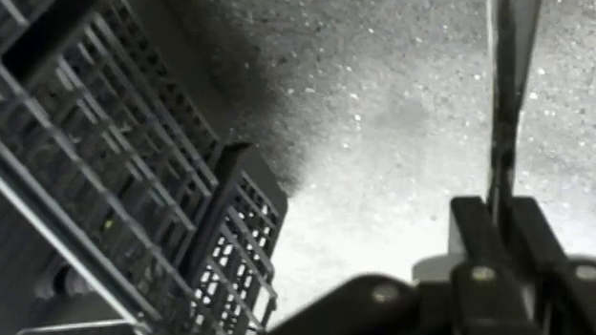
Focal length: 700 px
1. Depth to point [419, 233], please.
Options: 105.8 cm | 63.5 cm | 38.1 cm
38.1 cm
2. What is the depth value of point [279, 129]?
Options: 24.7 cm | 35.3 cm | 50.5 cm | 72.3 cm
35.3 cm
3. At what distance from the camera does point [504, 280] appear?
Options: 56.4 cm | 26.4 cm | 12.4 cm
12.4 cm
4. Which sits further from the lens, point [457, 148] or point [105, 99]?
Options: point [457, 148] | point [105, 99]
point [457, 148]
